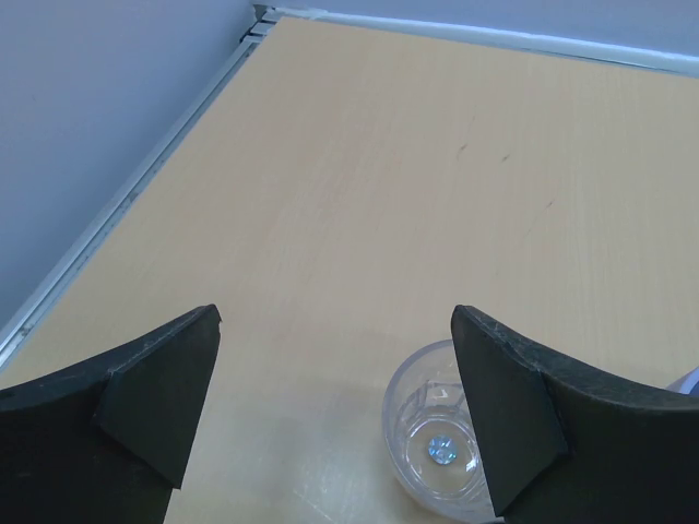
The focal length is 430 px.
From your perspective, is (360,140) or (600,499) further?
(360,140)

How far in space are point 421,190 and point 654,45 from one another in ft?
0.996

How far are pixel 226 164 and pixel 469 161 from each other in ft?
0.619

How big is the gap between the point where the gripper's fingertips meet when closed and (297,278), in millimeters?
126

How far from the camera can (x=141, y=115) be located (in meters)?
0.364

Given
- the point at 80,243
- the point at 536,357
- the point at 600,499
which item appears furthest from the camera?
the point at 80,243

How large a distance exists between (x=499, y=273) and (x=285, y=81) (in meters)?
0.266

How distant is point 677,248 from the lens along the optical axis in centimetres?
28.0

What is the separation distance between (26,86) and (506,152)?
13.14 inches

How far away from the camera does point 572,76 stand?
1.279 ft

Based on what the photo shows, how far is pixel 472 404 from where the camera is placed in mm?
131

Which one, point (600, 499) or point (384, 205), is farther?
point (384, 205)

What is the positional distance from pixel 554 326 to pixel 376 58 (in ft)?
0.997

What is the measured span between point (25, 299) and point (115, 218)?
0.081 meters

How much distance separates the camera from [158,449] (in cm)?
10.5

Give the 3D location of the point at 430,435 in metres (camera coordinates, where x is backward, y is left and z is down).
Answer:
(-0.217, -0.040, 0.085)

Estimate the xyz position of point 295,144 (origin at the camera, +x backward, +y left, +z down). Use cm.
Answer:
(-34.5, 4.6, -10.0)

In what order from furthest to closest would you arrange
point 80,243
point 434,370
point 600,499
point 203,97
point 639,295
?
point 203,97, point 80,243, point 639,295, point 434,370, point 600,499

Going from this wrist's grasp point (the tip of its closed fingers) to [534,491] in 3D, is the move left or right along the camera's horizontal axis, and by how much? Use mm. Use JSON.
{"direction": "right", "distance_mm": 43}

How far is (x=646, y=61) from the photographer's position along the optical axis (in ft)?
1.336

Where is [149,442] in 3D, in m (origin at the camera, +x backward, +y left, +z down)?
(-0.100, 0.048, 0.041)

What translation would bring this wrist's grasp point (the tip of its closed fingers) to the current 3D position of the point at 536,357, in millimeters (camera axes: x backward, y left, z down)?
(55, -47, 4)

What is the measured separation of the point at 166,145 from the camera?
1.215 feet

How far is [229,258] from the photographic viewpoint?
282 millimetres

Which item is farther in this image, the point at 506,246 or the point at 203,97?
the point at 203,97

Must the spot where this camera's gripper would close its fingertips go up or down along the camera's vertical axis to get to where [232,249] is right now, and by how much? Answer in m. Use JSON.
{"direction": "up", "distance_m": 0.029}

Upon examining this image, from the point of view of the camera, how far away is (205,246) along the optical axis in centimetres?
28.9
